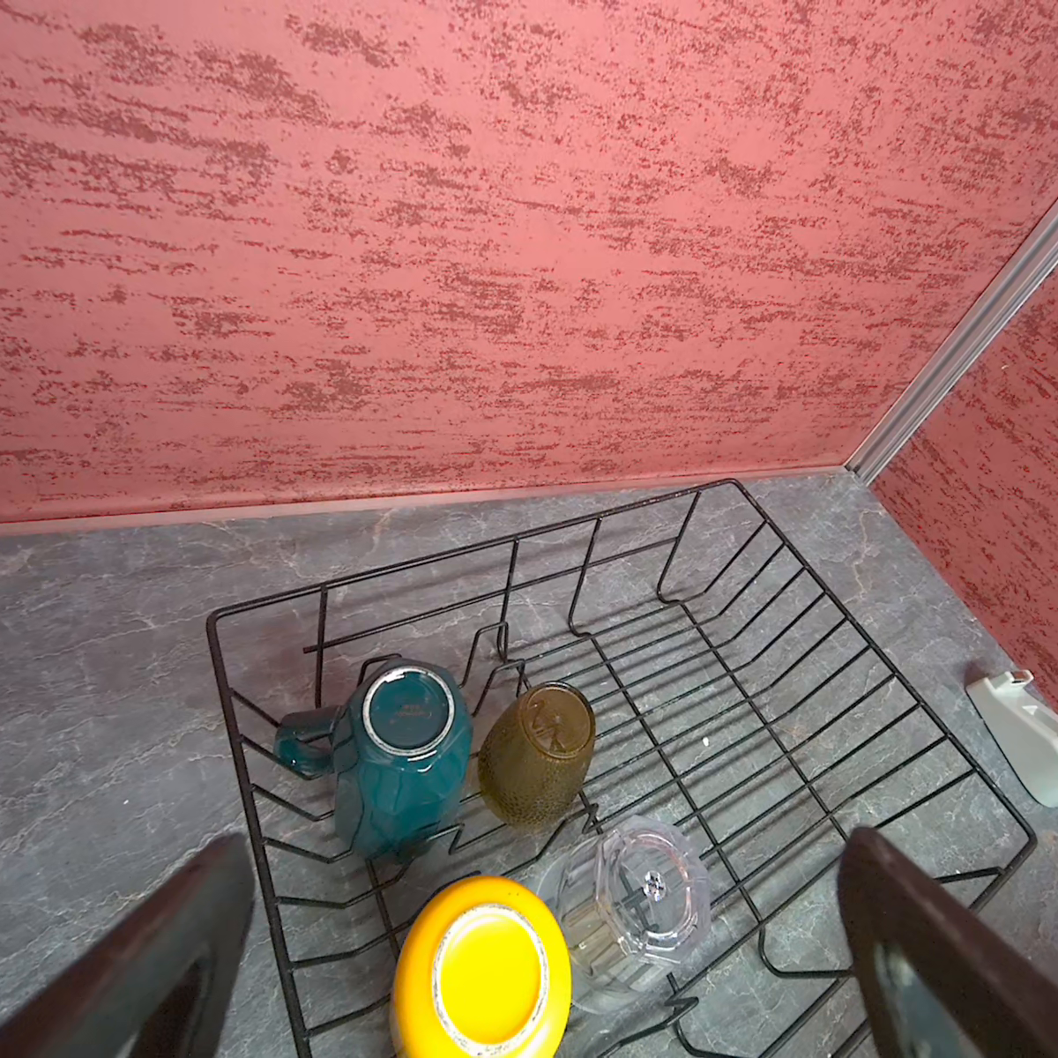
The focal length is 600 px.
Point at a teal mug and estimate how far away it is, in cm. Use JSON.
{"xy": [400, 733], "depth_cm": 30.3}
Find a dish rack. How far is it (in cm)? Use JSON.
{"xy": [771, 736], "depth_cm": 53.7}
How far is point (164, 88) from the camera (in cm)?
32.2
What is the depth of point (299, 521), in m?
0.539
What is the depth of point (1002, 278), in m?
0.708
